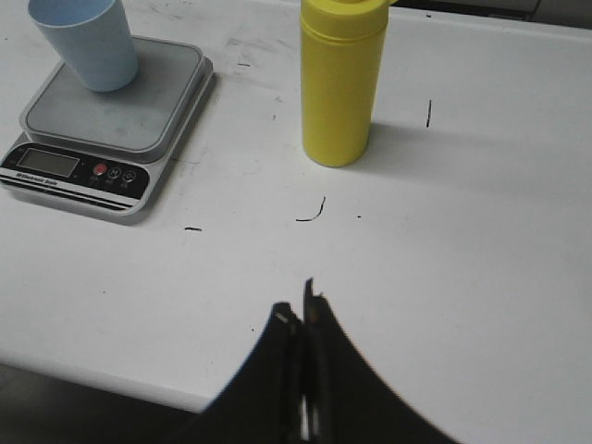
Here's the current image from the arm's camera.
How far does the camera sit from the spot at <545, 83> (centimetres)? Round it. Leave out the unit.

48

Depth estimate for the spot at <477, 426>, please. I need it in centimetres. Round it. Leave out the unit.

32

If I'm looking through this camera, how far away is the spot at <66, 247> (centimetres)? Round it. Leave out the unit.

40

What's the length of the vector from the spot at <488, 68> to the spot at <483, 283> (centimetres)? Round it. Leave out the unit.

25

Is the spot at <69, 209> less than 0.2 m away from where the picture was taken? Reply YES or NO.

NO

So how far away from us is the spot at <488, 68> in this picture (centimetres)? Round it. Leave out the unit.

50

